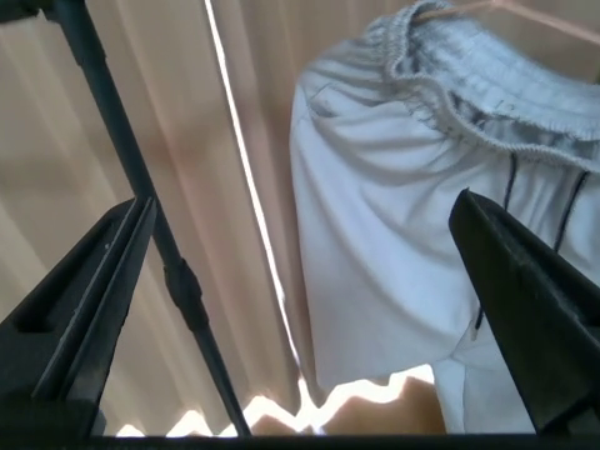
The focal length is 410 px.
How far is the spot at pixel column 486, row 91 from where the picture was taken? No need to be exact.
15 inches
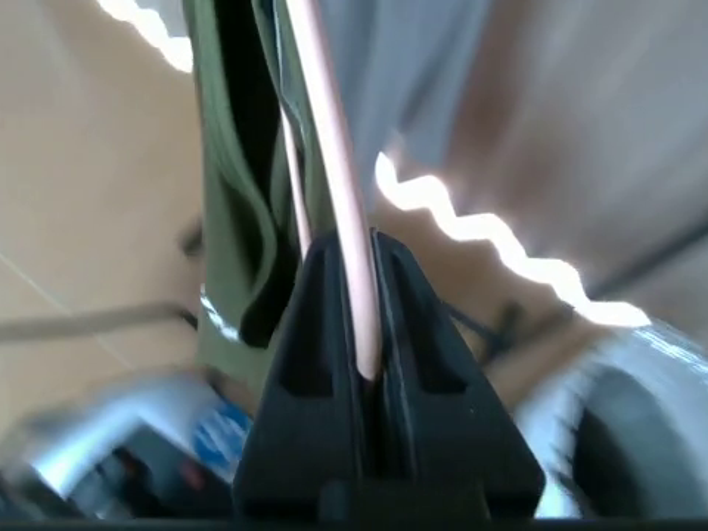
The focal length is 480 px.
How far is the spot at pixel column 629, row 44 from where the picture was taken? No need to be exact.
27 inches
